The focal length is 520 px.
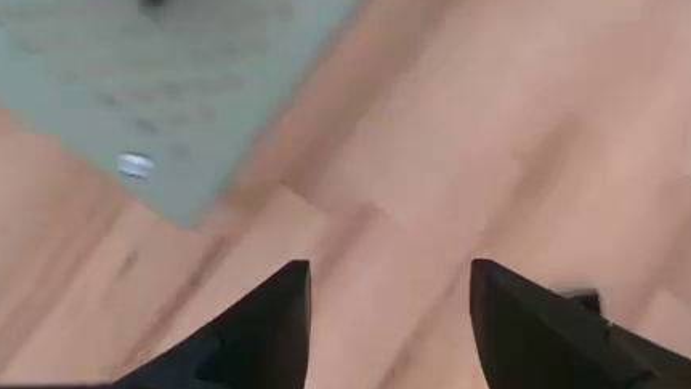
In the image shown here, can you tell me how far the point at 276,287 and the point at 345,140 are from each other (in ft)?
0.878

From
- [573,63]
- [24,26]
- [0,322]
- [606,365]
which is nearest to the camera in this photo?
[606,365]

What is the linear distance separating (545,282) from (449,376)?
3.79 inches

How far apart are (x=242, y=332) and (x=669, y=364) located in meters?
0.055

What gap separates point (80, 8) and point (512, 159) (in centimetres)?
28.3

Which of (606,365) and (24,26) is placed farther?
(24,26)

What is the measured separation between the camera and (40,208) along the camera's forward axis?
325 mm

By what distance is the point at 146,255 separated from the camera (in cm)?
33.4

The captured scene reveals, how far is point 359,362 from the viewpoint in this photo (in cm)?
35.3

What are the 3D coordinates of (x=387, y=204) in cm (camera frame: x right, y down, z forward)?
(2.8, 0.7, 35.5)

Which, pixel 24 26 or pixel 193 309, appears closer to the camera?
pixel 24 26

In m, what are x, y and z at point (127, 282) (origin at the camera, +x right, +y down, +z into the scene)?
(-0.140, 0.057, 0.333)

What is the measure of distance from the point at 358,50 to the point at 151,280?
0.671 ft

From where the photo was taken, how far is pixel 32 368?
326mm

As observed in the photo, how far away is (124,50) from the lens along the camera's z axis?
18.9 cm

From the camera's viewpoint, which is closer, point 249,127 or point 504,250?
point 249,127

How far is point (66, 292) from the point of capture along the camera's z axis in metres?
0.328

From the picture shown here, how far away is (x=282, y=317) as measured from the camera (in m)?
0.077

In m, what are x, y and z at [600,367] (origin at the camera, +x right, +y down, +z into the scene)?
(0.031, 0.021, 0.063)

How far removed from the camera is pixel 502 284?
90 millimetres

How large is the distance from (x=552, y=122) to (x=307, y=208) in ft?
0.609

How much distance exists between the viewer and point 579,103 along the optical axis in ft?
1.226

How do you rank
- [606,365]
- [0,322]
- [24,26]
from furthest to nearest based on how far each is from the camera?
1. [0,322]
2. [24,26]
3. [606,365]
